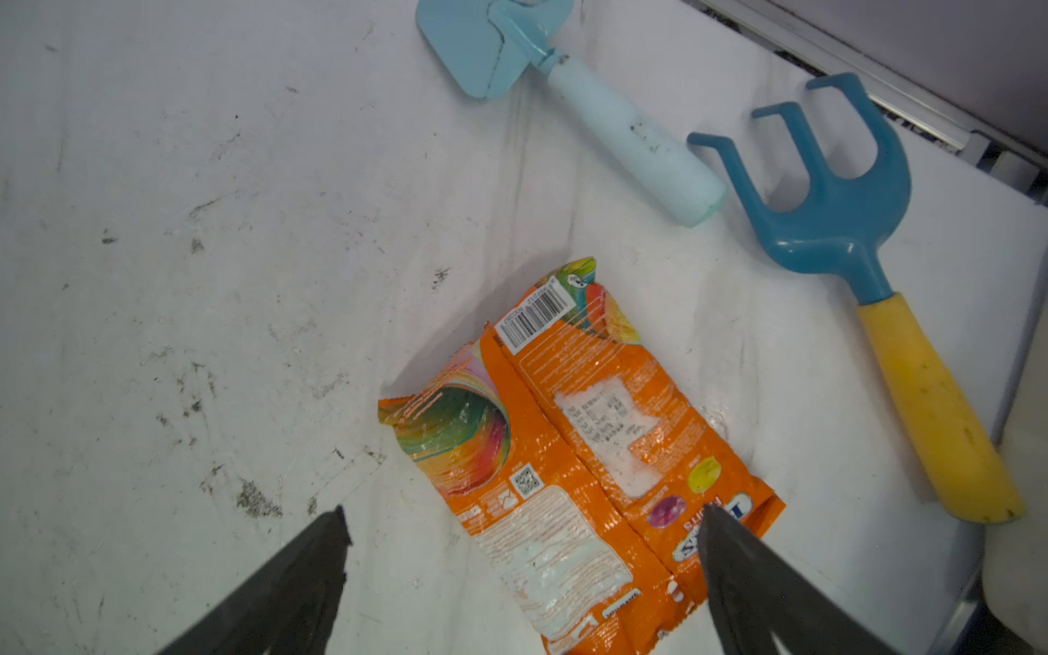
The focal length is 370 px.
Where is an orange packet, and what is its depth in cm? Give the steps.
Location: (664, 465)
Edges: (587, 467), (681, 394)
Apparent span = sqrt((681 - 587)^2 + (467 - 394)^2) = 119 px
True span: about 5.2 cm
Depth = focal length * true span / apparent span = 370 * 5.2 / 119 = 16.2 cm
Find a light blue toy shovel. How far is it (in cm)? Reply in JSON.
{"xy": [486, 37], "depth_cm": 18.5}
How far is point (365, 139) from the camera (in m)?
0.212
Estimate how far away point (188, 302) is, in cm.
21.4
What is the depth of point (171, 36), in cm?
22.4
